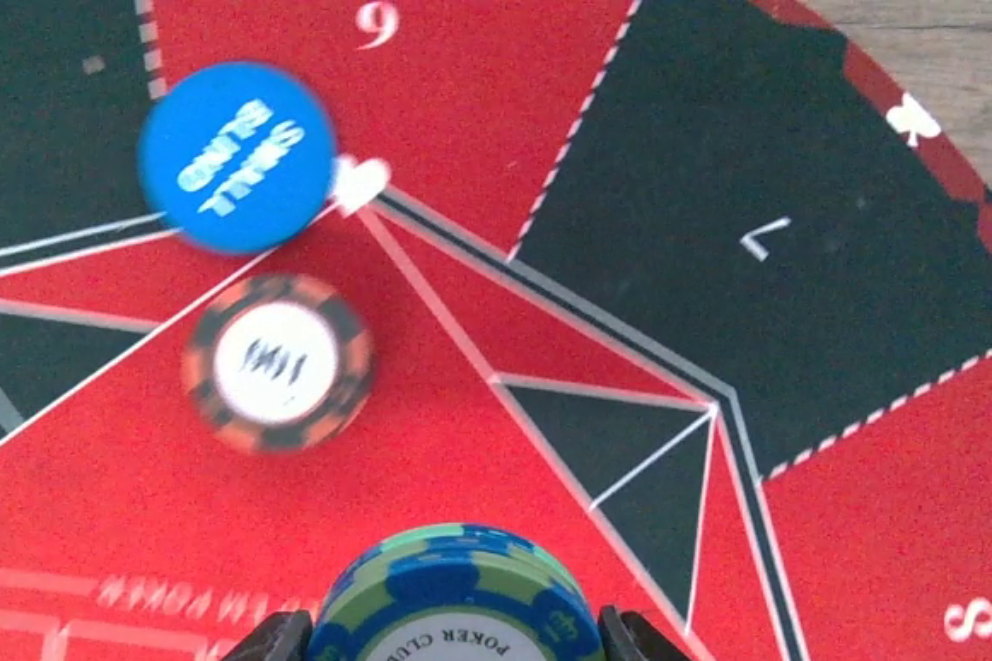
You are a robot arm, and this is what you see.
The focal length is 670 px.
**Question:** Width across the blue button @ 238,144, please. Report lengths in cm.
**Answer:** ~4.9 centimeters

**Question:** Depth to the blue button @ 238,144, please. Report lengths in cm.
**Answer:** ~16.8 centimeters

